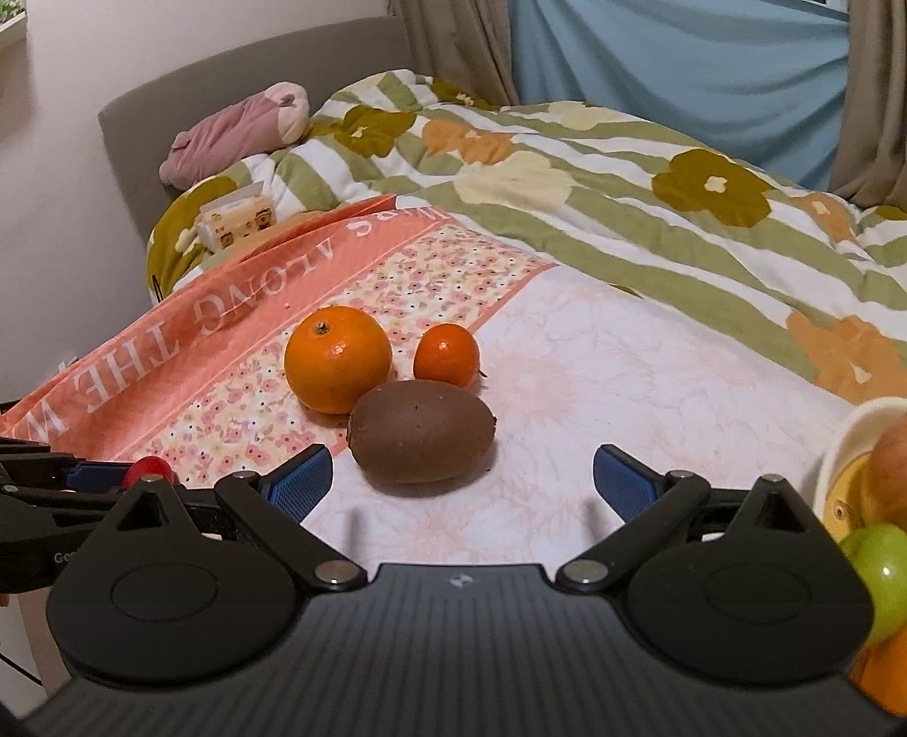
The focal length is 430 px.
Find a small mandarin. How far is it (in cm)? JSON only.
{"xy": [446, 355], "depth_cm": 20.5}
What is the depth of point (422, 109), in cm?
109.1
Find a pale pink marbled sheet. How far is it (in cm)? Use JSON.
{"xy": [624, 386], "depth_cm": 21.8}
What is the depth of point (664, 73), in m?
1.01
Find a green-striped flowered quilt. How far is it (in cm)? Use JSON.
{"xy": [596, 187], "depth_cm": 75.4}
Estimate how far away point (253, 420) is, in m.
0.22
